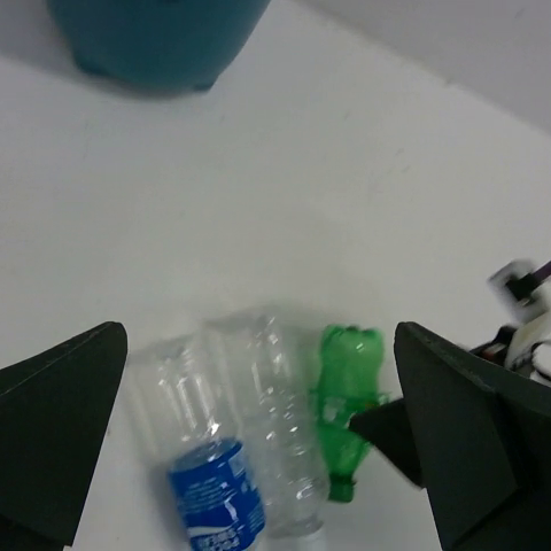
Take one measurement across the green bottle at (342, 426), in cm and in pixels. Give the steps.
True span ≈ 15.8 cm
Opposite edges: (332, 500), (357, 326)
Span in pixels = √((357 − 332)² + (500 − 326)²) = 176 px
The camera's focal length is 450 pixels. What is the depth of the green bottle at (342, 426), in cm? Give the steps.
Distance from the camera = focal length × true span / span in pixels = 450 × 15.8 / 176 = 40.4 cm
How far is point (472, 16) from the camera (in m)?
0.60
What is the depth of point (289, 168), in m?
0.51
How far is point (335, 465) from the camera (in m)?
0.40
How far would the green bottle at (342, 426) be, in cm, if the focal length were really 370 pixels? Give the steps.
Distance from the camera = focal length × true span / span in pixels = 370 × 15.8 / 176 = 33.2 cm
